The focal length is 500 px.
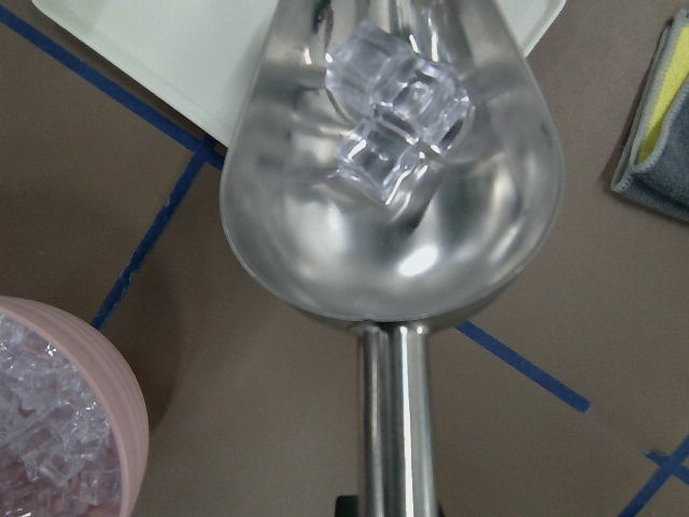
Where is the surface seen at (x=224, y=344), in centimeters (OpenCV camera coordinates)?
(-8.8, 6.3, 36.0)

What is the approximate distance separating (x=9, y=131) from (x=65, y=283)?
0.11 metres

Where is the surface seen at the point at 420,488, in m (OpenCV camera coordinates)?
(0.014, 0.044, 0.095)

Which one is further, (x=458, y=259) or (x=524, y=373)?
(x=524, y=373)

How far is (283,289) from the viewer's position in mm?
120

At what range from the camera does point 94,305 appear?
36.4 centimetres

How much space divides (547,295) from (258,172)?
26.8cm

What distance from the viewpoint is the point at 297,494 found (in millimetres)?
371

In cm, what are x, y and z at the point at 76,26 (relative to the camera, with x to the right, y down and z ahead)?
(-18.3, -15.7, 33.7)

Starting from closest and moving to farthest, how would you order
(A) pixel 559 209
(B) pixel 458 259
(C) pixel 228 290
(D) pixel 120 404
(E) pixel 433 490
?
(E) pixel 433 490
(B) pixel 458 259
(D) pixel 120 404
(A) pixel 559 209
(C) pixel 228 290

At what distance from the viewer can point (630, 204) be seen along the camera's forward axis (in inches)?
12.96

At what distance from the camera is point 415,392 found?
0.10 metres

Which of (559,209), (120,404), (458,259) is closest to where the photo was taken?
(458,259)

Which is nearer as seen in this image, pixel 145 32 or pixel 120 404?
pixel 120 404

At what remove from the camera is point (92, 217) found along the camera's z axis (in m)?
0.36

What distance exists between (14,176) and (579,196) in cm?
39.5

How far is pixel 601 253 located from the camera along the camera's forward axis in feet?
1.10

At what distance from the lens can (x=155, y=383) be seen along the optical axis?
1.205 ft

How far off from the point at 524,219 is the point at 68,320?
10.78 inches

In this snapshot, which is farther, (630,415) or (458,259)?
(630,415)

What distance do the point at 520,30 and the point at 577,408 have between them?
0.26 metres

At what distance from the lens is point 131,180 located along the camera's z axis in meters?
0.35

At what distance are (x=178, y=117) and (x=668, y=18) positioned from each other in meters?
0.33
